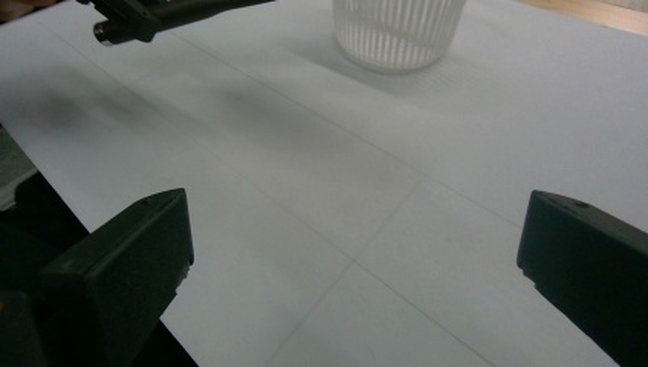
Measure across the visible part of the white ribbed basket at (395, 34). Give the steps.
Real span: about 11.4 cm
Opposite edges: (336, 35), (453, 35)
Span in pixels = 453 - 336 = 117 px
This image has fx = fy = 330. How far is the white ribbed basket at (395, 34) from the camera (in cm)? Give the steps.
Depth = focal length * real span / span in pixels = 330 * 11.4 / 117 = 32.2 cm
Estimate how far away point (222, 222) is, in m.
0.248
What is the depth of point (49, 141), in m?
0.308
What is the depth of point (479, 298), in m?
0.207
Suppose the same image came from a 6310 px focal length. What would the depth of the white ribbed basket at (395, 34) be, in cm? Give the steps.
Depth = focal length * real span / span in pixels = 6310 * 11.4 / 117 = 614.8 cm
